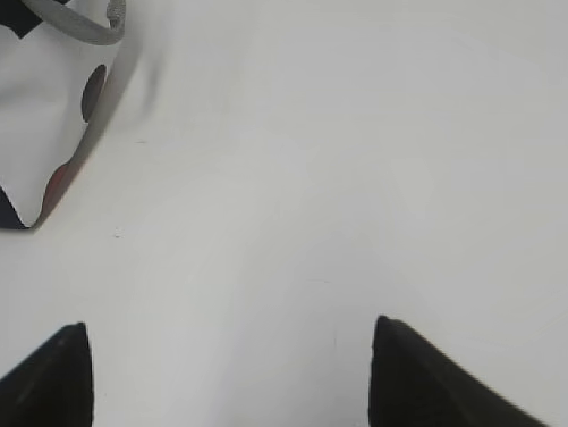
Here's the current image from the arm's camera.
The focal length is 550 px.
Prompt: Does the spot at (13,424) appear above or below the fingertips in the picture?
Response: below

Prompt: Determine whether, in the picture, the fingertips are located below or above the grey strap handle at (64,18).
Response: below

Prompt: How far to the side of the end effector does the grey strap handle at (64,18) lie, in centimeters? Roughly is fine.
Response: left: 10 centimeters

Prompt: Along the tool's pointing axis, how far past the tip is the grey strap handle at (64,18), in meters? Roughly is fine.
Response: 0.30 meters

